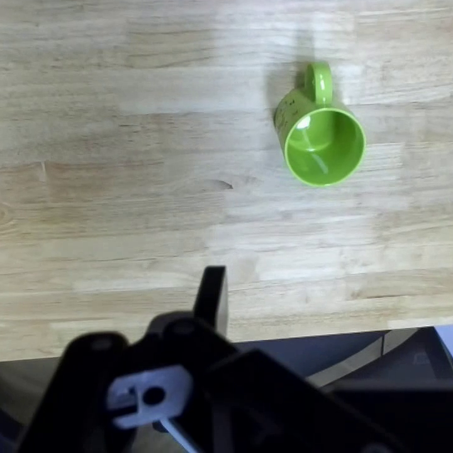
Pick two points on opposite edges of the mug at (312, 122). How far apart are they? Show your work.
Actual size ~ 12.0 cm
Opposite edges: (294, 88), (343, 180)
Size in pixels = sqrt((343 - 294)**2 + (180 - 88)**2) = 104 px
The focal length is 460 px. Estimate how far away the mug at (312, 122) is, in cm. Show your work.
Depth = focal length * actual size / size in pixels = 460 * 12.0 / 104 = 53.1 cm
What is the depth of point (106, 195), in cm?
58.2
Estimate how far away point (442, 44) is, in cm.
52.2
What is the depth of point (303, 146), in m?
0.561
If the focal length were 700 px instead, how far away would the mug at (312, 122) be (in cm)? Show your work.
Depth = focal length * actual size / size in pixels = 700 * 12.0 / 104 = 80.8 cm
